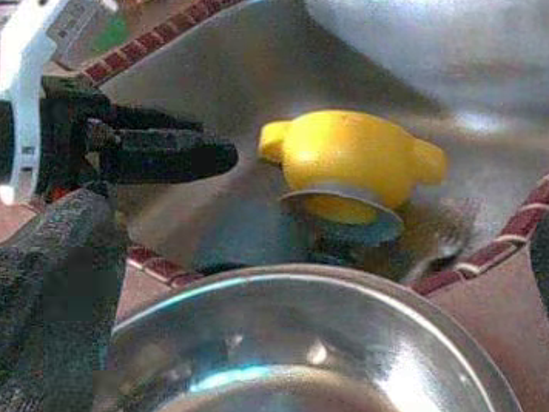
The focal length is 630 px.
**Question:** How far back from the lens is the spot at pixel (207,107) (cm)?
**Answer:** Roughly 59.0 cm.

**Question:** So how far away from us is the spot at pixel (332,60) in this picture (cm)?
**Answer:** Roughly 58.0 cm.

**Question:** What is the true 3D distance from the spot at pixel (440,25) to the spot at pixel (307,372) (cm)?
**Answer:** Roughly 36.1 cm.

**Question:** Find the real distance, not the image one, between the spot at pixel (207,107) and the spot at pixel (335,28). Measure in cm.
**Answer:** Roughly 14.0 cm.

